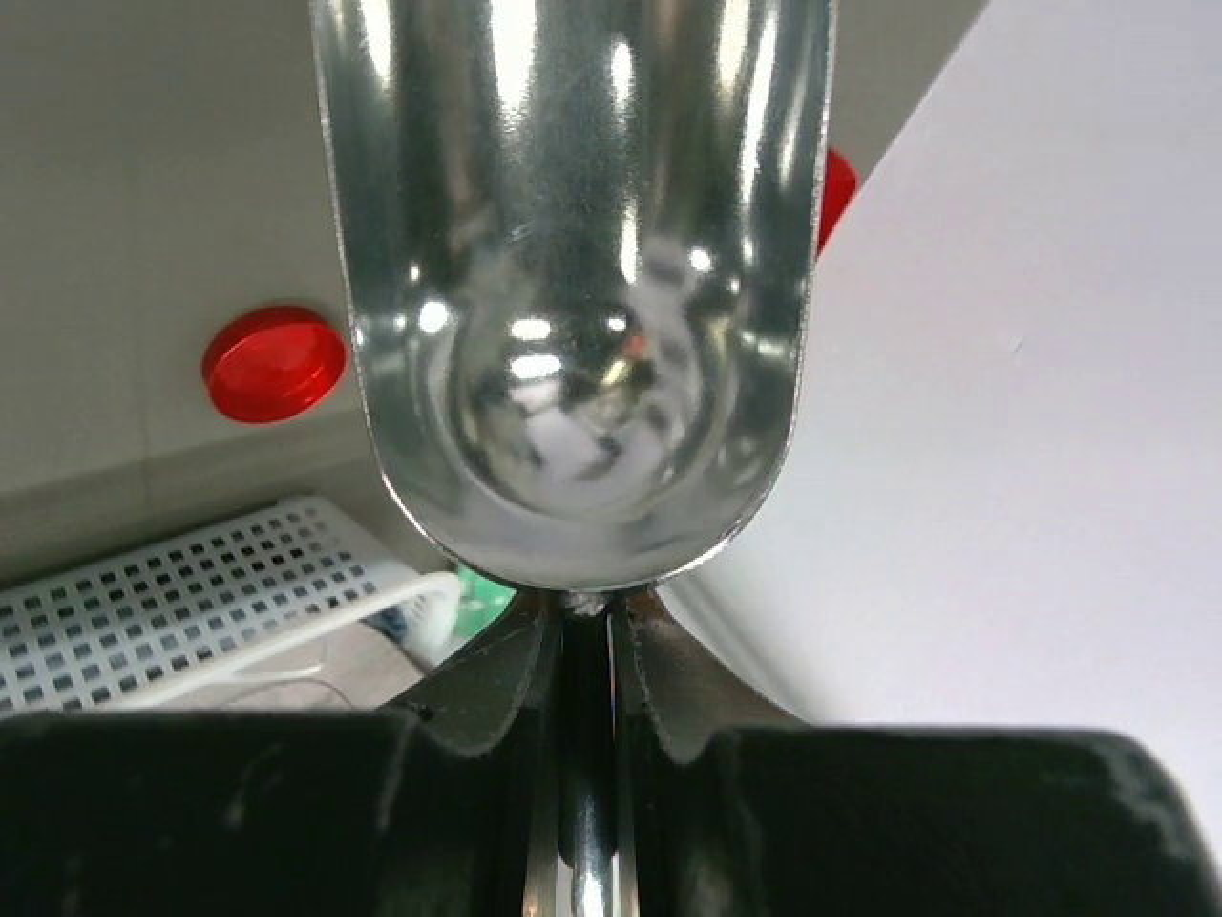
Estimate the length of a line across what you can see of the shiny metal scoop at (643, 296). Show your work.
Physical size ≈ 6.3 cm
Endpoints: (350, 296), (806, 296)
Size in pixels = 806 - 350 = 456 px
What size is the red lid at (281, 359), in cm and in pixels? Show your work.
Physical size ≈ 6.3 cm
Endpoints: (211, 394), (336, 332)
Size in pixels = √((336 - 211)² + (394 - 332)²) = 140 px
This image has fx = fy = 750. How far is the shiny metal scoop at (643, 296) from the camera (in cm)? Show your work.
Distance = focal length · physical size / size in pixels = 750 · 6.3 / 456 = 10.4 cm
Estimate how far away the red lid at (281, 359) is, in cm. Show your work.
Distance = focal length · physical size / size in pixels = 750 · 6.3 / 140 = 33.8 cm
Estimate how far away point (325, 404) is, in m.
0.406
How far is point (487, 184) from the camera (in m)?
0.095
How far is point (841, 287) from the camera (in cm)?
64.2
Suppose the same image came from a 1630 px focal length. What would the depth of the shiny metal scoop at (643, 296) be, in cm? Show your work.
Distance = focal length · physical size / size in pixels = 1630 · 6.3 / 456 = 22.5 cm
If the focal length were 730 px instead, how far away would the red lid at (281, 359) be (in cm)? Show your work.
Distance = focal length · physical size / size in pixels = 730 · 6.3 / 140 = 32.9 cm
